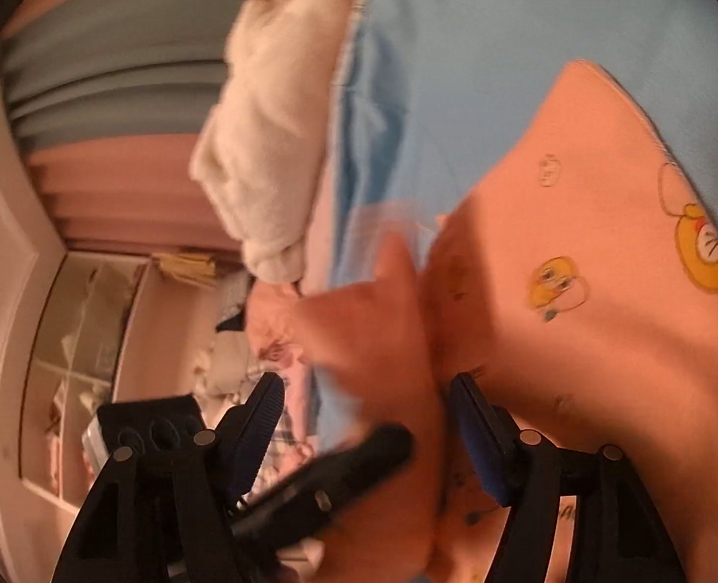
[INFO] point [201, 316] behind point [136, 134] (depth): 0.77 m
[INFO] point [206, 356] depth: 1.52 m
[INFO] depth at point [235, 378]: 1.35 m
[INFO] distance camera to point [594, 460]: 0.06 m
[INFO] camera range to point [174, 149]: 1.05 m
[INFO] Distance (point [249, 180], point [235, 378]): 1.23 m
[INFO] point [249, 180] z-depth: 0.36 m
